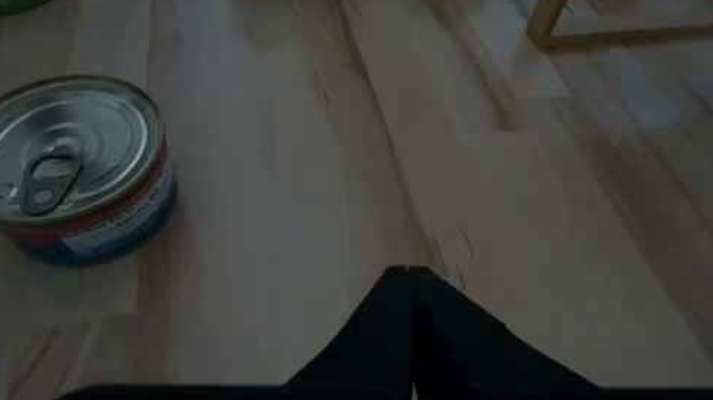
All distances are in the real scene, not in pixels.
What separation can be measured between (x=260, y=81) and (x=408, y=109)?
0.308 feet

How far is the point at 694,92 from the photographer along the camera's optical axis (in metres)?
0.332

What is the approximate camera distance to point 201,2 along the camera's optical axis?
350 mm

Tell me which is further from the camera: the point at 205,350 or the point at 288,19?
the point at 288,19

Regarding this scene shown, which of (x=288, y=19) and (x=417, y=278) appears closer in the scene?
(x=417, y=278)

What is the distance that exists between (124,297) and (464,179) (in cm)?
18.0

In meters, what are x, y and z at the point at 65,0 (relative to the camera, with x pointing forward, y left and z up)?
(0.338, 0.203, 0.139)

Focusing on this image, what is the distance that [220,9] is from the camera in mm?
345

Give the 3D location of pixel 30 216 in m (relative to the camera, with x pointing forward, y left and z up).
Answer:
(0.189, 0.127, -0.006)

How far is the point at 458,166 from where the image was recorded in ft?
0.898

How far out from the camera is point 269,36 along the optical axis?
33.1 cm

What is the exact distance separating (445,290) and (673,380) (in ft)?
0.600

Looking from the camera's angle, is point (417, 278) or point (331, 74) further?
point (331, 74)

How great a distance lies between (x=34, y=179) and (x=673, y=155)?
1.127ft

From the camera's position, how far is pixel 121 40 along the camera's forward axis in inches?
12.48

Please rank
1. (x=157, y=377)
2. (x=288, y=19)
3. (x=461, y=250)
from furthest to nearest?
1. (x=288, y=19)
2. (x=461, y=250)
3. (x=157, y=377)

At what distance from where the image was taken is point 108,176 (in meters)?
0.203

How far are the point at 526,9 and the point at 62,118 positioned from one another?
33.0cm

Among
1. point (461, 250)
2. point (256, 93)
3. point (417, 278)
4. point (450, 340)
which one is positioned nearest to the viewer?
point (450, 340)

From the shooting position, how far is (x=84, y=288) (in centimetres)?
21.5

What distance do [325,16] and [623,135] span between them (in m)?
0.218

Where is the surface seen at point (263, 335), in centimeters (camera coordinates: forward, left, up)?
(20.8, 4.0, -5.9)

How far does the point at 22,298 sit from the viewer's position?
21.0cm
